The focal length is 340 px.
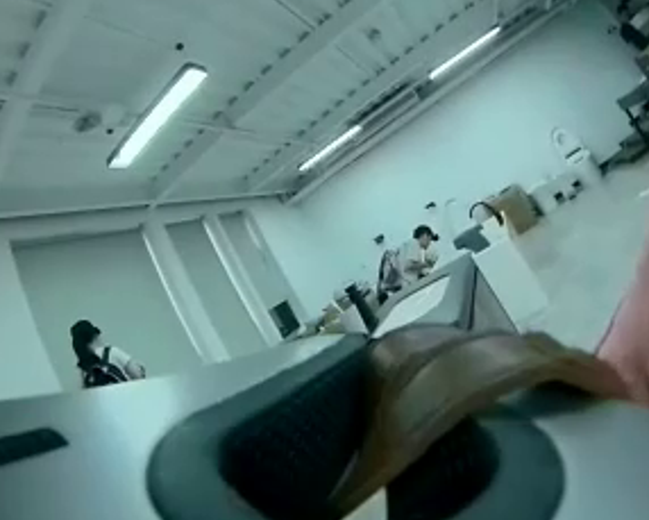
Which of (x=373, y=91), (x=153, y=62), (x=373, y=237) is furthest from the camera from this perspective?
(x=373, y=237)

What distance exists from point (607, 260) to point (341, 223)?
3466mm

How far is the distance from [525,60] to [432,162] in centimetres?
201.6

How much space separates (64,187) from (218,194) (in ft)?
6.644

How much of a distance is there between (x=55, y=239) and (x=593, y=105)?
676.7 cm

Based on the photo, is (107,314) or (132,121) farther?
(107,314)

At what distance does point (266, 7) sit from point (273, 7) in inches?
2.40

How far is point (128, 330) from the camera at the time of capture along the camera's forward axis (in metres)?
3.481

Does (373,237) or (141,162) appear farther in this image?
(373,237)

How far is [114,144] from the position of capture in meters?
2.785

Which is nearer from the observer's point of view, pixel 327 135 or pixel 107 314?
pixel 107 314

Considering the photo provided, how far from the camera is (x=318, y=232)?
5010mm

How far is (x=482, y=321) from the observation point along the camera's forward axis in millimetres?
1074

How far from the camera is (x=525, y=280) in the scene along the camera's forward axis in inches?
84.73

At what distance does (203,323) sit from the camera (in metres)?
4.051

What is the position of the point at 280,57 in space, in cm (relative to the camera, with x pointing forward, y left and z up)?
(275.7, 44.5, 181.1)

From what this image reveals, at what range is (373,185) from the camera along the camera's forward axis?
15.462ft

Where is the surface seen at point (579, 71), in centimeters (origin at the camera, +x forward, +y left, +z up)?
(344.9, -353.1, 245.0)

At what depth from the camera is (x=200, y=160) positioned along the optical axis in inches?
138.27

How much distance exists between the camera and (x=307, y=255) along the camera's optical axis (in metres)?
5.048

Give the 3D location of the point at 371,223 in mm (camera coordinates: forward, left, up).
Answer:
(4840, -660, 506)

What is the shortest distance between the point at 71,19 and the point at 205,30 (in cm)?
100.1

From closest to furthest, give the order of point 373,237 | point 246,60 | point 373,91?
point 246,60
point 373,91
point 373,237
